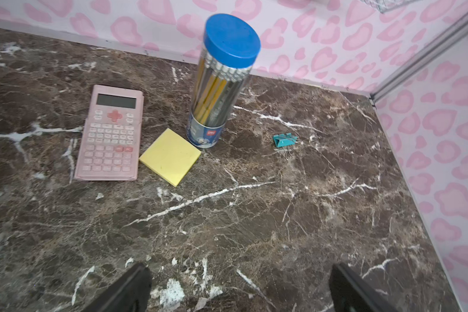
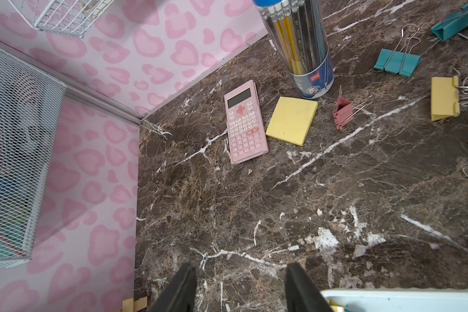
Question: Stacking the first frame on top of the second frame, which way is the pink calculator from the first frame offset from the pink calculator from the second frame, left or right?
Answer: left

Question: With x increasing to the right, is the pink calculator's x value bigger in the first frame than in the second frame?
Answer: no

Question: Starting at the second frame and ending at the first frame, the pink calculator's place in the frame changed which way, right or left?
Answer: left

